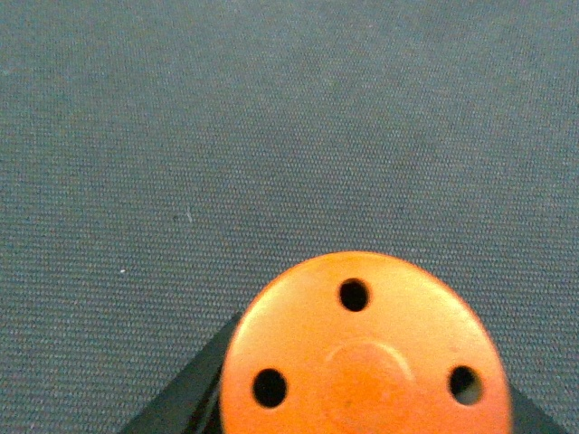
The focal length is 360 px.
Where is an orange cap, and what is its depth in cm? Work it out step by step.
Location: (356, 344)
Edge pixels: (231, 342), (491, 342)
Apparent span = 491 - 231 = 260 px
True span ≈ 4.9 cm
Distance from the camera = focal length * true span / apparent span = 360 * 4.9 / 260 = 6.8 cm
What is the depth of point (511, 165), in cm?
16.2
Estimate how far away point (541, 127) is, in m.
0.171
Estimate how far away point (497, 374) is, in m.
0.065
